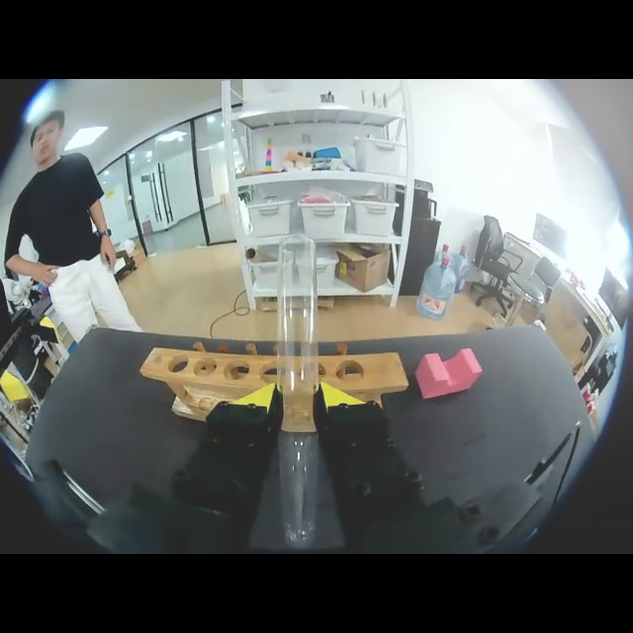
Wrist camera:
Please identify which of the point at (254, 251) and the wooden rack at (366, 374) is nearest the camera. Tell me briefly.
The wooden rack at (366, 374), I think.
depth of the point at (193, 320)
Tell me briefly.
I'd estimate 1.61 m.
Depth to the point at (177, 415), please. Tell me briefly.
Roughly 0.20 m.
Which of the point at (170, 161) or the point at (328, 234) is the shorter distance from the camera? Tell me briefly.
The point at (328, 234) is nearer.
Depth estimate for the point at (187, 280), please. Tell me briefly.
I'd estimate 2.22 m.
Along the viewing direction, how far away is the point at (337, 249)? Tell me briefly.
I'd say 1.49 m.
